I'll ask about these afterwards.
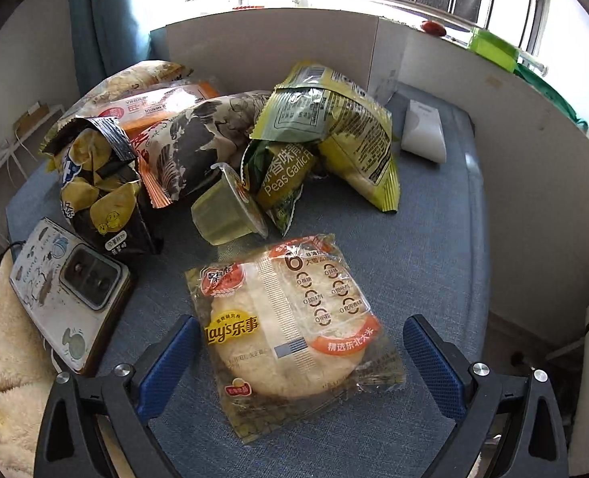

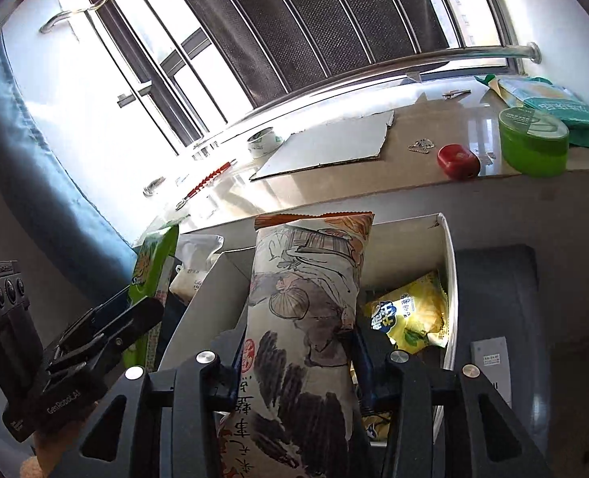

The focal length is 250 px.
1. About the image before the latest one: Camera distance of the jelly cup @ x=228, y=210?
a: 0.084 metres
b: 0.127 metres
b
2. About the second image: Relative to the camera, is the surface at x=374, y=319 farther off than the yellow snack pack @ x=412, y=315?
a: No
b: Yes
b
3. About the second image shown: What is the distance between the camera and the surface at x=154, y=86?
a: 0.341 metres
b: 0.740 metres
b
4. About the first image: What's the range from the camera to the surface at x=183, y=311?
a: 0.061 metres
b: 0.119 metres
b
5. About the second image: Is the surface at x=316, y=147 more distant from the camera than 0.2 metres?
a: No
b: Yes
b
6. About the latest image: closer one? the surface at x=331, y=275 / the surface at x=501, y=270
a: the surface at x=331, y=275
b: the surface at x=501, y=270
a
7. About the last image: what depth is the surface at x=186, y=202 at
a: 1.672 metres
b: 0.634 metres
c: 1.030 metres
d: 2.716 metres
b
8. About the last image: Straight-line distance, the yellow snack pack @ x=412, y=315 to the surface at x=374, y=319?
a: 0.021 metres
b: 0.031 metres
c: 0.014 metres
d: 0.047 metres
d
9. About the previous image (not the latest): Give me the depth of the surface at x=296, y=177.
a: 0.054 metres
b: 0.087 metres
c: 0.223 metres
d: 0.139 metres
d
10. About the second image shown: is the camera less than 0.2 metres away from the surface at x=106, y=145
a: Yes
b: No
b
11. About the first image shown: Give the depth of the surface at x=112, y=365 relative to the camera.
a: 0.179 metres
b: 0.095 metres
b
